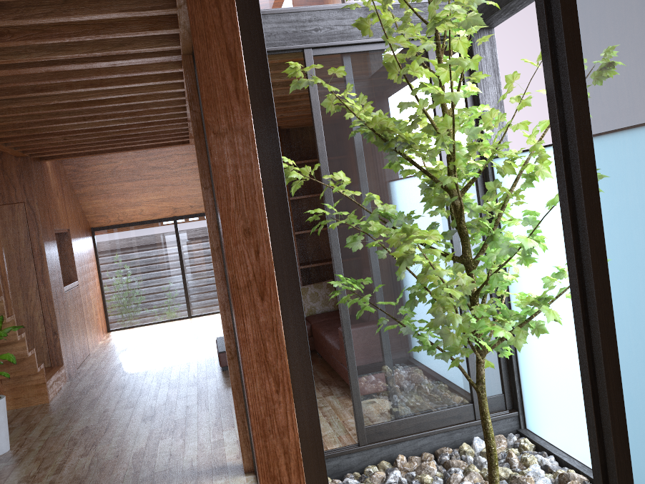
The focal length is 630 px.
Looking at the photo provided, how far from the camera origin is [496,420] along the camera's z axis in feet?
12.4

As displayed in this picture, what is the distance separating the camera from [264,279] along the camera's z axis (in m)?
1.40

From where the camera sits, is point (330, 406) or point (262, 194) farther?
point (330, 406)

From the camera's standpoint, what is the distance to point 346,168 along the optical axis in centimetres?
359

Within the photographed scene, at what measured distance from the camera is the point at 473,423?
375cm

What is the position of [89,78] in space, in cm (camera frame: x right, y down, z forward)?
(-132, -92, 361)

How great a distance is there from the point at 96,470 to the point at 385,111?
109 inches

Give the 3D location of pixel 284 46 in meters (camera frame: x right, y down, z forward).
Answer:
(-0.21, -1.08, 3.48)

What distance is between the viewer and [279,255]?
4.78ft

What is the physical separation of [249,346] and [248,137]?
456 millimetres

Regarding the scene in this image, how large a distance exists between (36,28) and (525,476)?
3.09 metres

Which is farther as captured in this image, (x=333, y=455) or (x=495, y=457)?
(x=333, y=455)

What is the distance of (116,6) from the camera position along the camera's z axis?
8.54 ft

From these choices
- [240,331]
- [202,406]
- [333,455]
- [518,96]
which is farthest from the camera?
[202,406]

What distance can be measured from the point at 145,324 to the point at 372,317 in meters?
6.63

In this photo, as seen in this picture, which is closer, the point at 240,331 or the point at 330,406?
the point at 240,331

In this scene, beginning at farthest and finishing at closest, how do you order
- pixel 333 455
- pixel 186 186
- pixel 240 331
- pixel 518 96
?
pixel 186 186
pixel 333 455
pixel 518 96
pixel 240 331

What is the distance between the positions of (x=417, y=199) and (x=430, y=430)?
4.45ft

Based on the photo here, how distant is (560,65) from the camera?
1574mm

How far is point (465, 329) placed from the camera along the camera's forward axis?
2.36 m

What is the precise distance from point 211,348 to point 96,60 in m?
4.37

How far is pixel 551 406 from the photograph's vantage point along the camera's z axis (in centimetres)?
347

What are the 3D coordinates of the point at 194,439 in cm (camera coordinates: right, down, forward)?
(-84, 130, 419)
